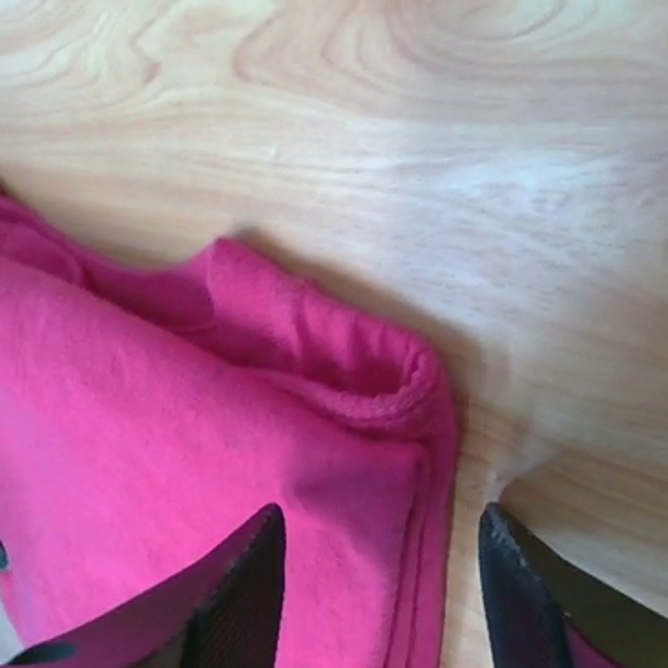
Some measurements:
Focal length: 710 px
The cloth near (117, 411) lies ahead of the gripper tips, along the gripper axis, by 1.3 inches.
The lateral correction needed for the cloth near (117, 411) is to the left.
